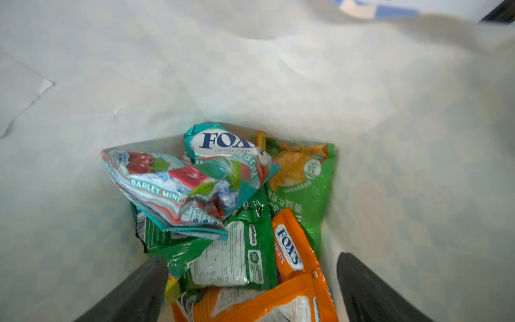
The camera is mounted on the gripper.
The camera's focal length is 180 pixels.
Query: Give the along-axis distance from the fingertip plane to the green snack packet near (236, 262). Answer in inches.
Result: 2.2in or so.
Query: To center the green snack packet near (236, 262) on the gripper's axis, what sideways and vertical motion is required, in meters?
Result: Move the gripper 0.013m left and 0.079m down.
